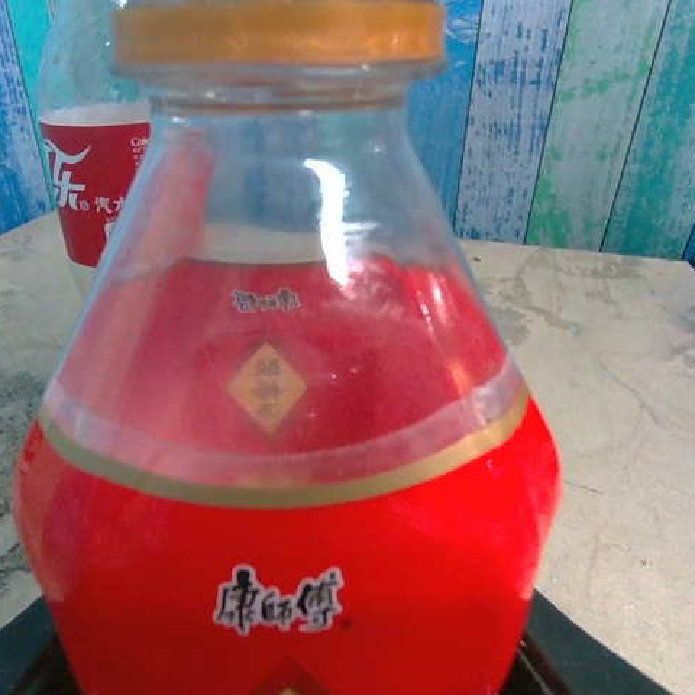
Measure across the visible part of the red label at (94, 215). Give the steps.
True span ~ 6.3 cm
Endpoints: (94, 126), (94, 267)
Span in the image = 267 - 126 = 141 px
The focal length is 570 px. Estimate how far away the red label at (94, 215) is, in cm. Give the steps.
Distance from the camera = focal length * true span / span in the image = 570 * 6.3 / 141 = 25.5 cm
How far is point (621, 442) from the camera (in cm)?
31.5
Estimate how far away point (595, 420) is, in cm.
33.2
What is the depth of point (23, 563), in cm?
24.7
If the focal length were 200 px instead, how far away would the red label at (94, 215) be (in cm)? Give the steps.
Distance from the camera = focal length * true span / span in the image = 200 * 6.3 / 141 = 8.9 cm
